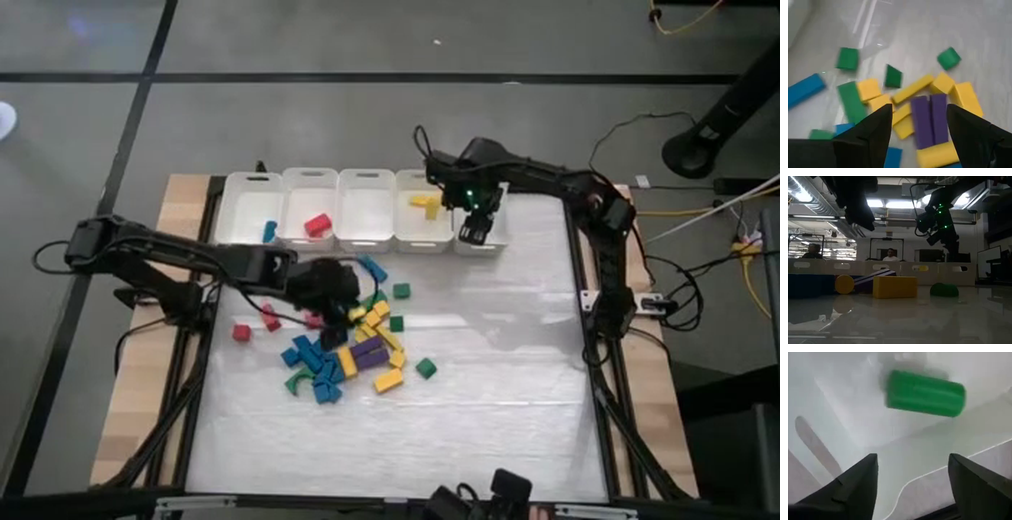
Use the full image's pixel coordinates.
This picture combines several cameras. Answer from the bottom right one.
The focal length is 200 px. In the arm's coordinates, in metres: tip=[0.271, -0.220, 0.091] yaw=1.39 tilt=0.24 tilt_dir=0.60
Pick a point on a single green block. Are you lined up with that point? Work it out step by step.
Single green block: at (925, 393)
Where the gripper would land: (890, 407)
Offset right in the image ≈ 0.028 m
Offset up in the image ≈ 0.012 m
Image right, in the arm's axes = (cos(yaw), sin(yaw)) = (cos(1.39), sin(1.39)) = (0.180, 0.984)
Image up, in the arm's axes = (-sin(yaw), cos(yaw)) = (-0.984, 0.180)
Move = offset right * image right + offset up * image up = 0.028 * (0.180, 0.984) + 0.012 * (-0.984, 0.180) = (-0.007, 0.030) m
New position = tip + move = (0.271, -0.220) + (-0.007, 0.030) = (0.264, -0.190) m
Distance to move = sqrt((-0.007)^2 + 0.030^2) = 0.031 m
Lined up (within 0.02 m)? 0.031 >= 0.02, so no
